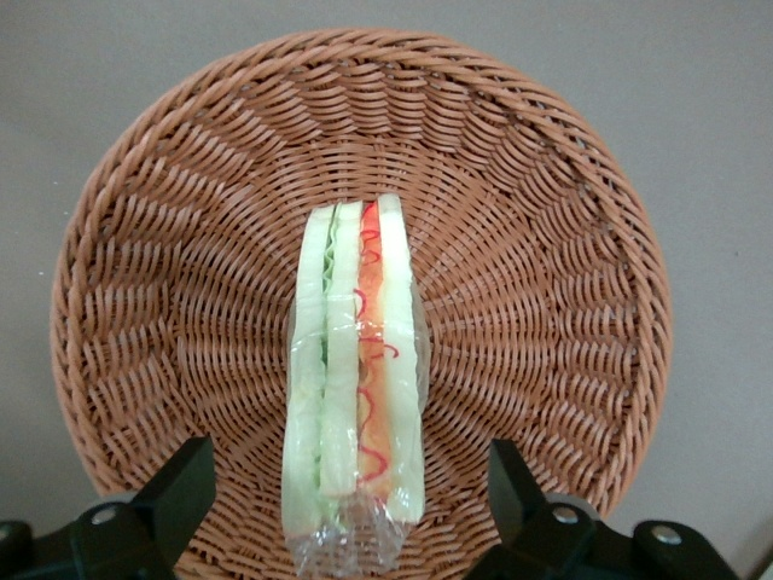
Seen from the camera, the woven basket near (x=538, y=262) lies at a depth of 259 mm.
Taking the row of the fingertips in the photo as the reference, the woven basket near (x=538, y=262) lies above it.
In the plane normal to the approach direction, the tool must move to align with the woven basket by 95 mm to the right and 54 mm up.
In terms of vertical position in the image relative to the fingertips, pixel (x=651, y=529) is further down.
